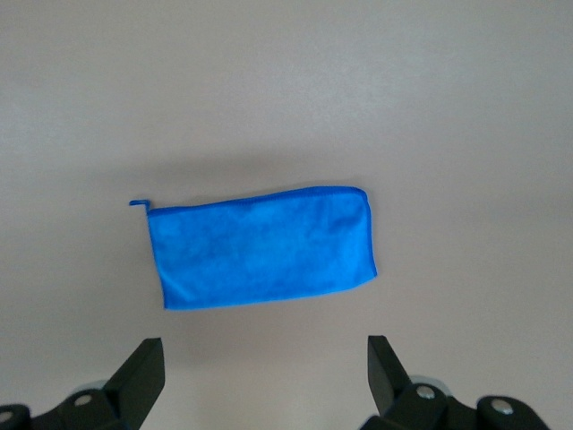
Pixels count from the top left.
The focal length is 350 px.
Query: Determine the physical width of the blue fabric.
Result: 14.6 centimeters.
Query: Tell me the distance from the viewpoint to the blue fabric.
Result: 46.1 centimeters.
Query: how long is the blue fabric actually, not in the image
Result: 29.1 centimeters.
